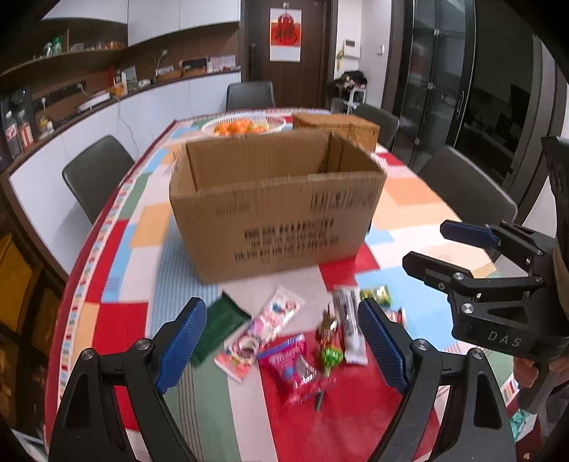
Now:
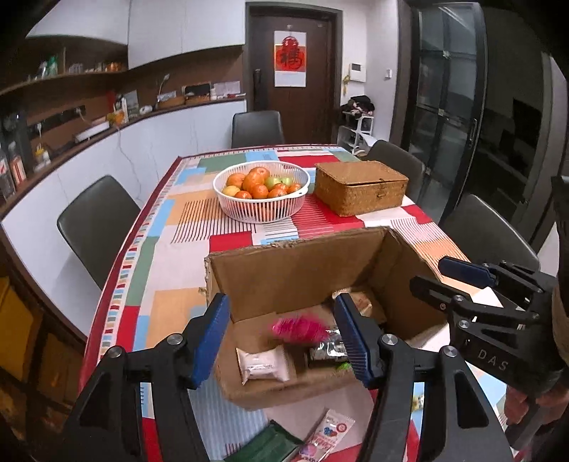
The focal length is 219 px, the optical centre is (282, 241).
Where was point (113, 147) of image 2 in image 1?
[113, 116]
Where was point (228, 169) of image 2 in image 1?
[216, 121]
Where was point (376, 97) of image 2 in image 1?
[369, 72]
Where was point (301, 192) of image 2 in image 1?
[275, 130]
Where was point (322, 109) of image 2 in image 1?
[316, 83]
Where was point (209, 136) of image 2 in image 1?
[205, 105]
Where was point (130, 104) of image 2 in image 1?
[129, 79]
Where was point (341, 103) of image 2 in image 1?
[335, 77]
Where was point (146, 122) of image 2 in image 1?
[145, 94]
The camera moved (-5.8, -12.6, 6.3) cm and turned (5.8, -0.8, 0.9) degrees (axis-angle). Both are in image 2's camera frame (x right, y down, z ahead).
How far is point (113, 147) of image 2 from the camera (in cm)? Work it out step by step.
Same point in image 1: (113, 116)
Lens distortion: too large to triangulate
Depth by eye ≈ 96.8 cm
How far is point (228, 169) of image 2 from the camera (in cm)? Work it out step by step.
Same point in image 1: (216, 121)
Lens distortion: too large to triangulate
Depth by eye ≈ 61.4 cm
